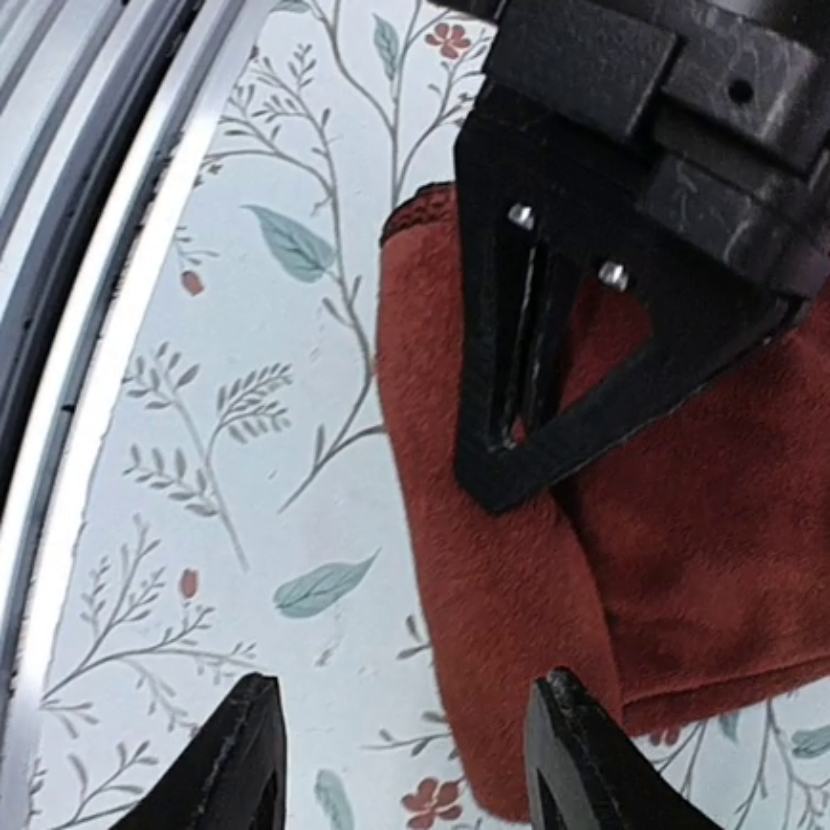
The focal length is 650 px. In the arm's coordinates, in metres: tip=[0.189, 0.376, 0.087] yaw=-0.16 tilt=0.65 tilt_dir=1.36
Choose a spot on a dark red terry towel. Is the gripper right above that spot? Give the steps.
Dark red terry towel: pixel (773, 534)
Spot straight below the gripper: (396, 618)
Offset right in the image ≈ 0.108 m
Offset up in the image ≈ 0.015 m
Image right, in the arm's axes = (cos(yaw), sin(yaw)) = (cos(-0.16), sin(-0.16)) = (0.987, -0.159)
Image up, in the arm's axes = (-sin(yaw), cos(yaw)) = (0.159, 0.987)
Move = offset right · image right + offset up · image up = 0.108 · (0.987, -0.159) + 0.015 · (0.159, 0.987) = (0.109, -0.002) m
Goal = tip + move = (0.189, 0.376) + (0.109, -0.002) = (0.298, 0.374) m
Distance to move = √(0.109² + (-0.002)²) = 0.109 m
Lined up (within 0.02 m)? 0.109 ≥ 0.02, so no
